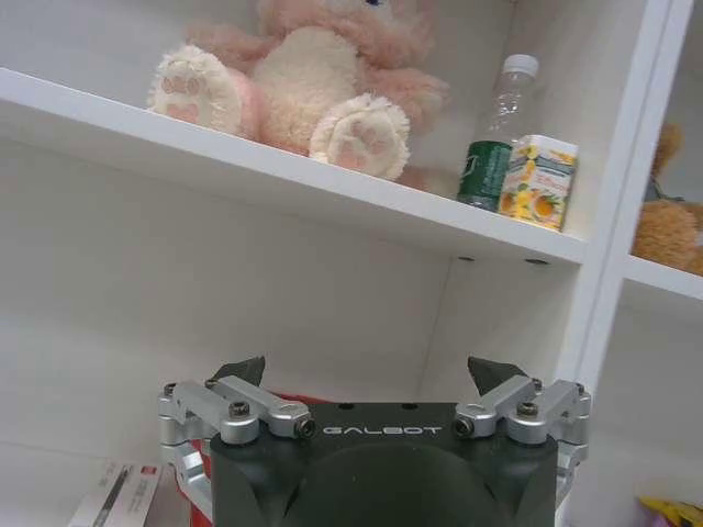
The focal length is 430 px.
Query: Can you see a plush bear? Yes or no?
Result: Yes.
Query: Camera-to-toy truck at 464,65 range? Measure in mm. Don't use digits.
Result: Toy truck not found.
